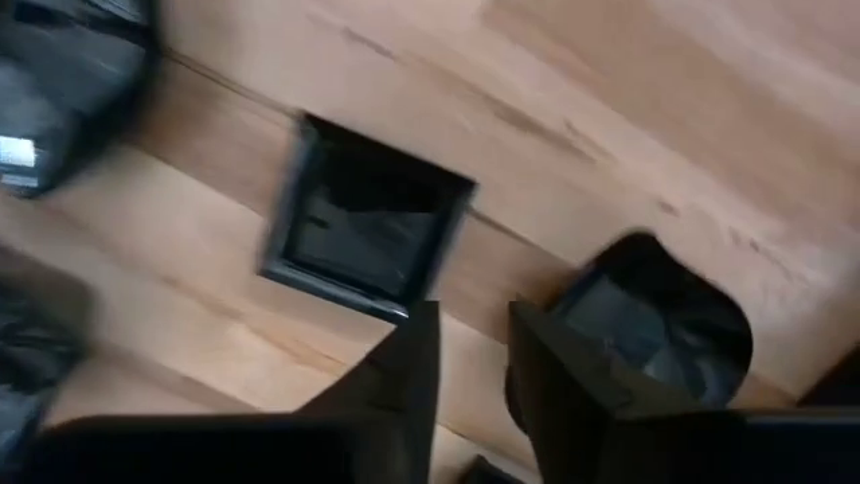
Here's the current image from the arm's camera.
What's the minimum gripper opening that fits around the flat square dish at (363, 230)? 6.5 centimetres
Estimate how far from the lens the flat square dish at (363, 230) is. 16.2 centimetres
